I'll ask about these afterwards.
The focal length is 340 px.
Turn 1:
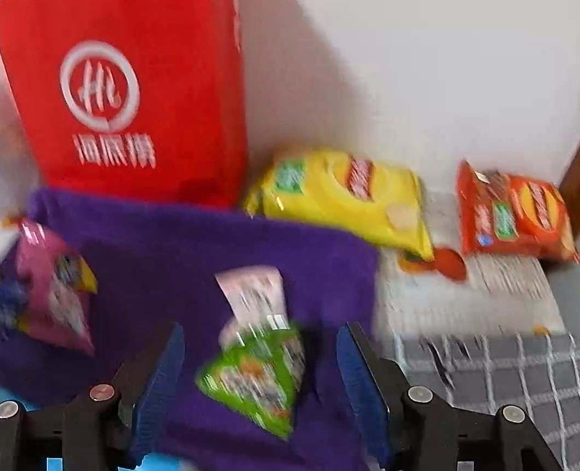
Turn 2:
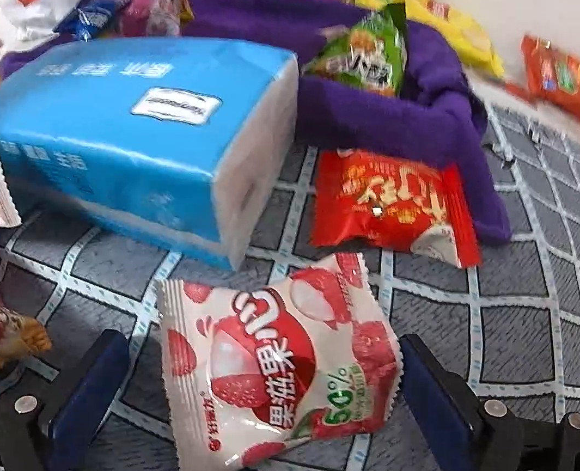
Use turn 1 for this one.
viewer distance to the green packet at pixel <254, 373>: 19.4 centimeters
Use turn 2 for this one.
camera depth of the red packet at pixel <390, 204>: 12.7 centimeters
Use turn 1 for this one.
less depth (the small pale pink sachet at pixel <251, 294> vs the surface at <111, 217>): The small pale pink sachet at pixel <251, 294>
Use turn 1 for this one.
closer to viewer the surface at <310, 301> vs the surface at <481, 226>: The surface at <310, 301>
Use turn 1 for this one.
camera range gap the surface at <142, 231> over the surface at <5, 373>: 13.8 centimeters
